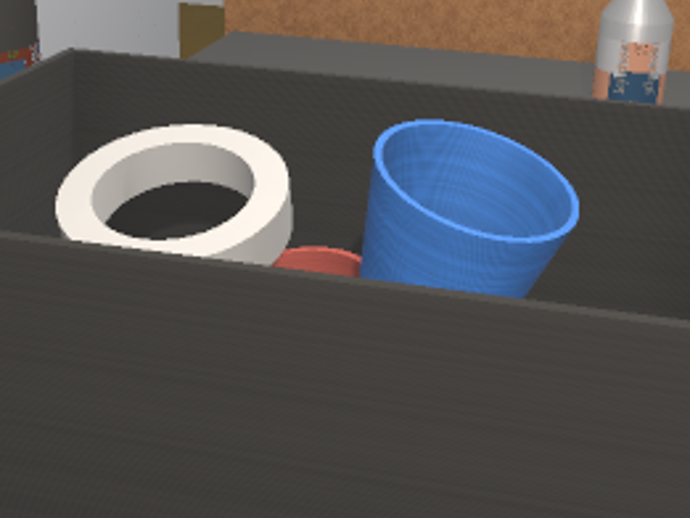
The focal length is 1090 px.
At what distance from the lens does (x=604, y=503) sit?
1.213 ft

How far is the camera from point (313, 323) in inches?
14.54

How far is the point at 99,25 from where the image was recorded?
1.254m

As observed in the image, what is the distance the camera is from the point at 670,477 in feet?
1.179

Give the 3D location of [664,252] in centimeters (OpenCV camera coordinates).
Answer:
(17.7, -0.4, 59.4)

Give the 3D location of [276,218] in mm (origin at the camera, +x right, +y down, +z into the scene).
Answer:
(-31, -19, 493)

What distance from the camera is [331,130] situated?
0.613m

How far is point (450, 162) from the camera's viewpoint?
17.76 inches

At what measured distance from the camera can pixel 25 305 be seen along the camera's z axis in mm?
395

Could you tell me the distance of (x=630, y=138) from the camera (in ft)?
1.881
